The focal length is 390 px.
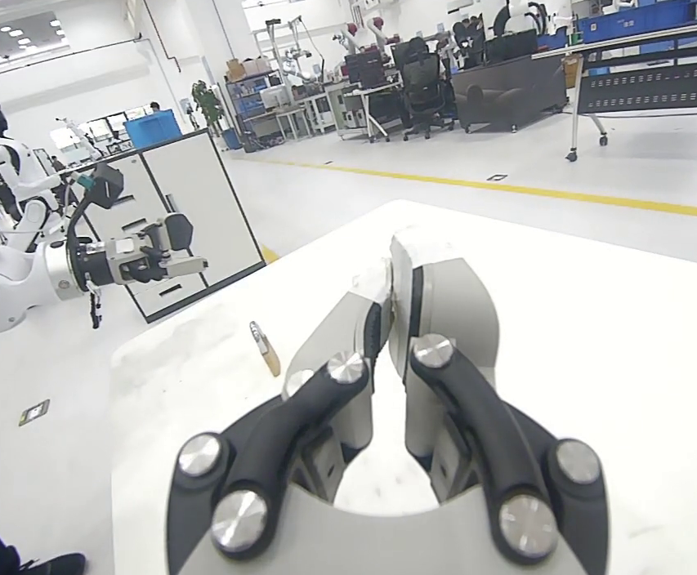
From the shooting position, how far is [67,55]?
5702 mm

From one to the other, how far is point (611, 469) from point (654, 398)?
7.3cm

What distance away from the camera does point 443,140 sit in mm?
4526

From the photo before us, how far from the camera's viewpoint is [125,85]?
20.404 feet

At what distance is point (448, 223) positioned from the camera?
65.4 centimetres

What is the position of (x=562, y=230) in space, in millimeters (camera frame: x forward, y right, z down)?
(1883, 1092, -287)

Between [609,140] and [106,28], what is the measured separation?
7379mm

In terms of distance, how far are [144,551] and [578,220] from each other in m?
2.17

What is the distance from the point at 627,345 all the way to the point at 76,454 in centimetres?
191.8

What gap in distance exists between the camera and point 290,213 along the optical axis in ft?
11.66

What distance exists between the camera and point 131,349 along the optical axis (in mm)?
611

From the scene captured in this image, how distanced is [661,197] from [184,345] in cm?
233.6

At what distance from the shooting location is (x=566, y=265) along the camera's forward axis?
454 mm

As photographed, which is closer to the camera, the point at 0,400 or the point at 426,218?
the point at 426,218

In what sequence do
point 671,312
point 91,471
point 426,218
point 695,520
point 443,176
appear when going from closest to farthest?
point 695,520 → point 671,312 → point 426,218 → point 91,471 → point 443,176

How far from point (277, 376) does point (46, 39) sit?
808.1 cm

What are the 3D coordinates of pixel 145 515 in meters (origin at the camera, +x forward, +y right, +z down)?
(0.353, -0.177, 0.200)

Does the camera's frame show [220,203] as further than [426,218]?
Yes

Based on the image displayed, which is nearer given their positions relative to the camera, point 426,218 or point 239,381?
point 239,381

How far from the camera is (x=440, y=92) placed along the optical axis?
196.08 inches

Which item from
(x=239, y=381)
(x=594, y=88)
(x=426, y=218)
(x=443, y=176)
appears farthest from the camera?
(x=443, y=176)

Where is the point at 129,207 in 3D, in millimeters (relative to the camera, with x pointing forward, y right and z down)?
(2284, -1276, -473)

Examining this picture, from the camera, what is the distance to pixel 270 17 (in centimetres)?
638.3
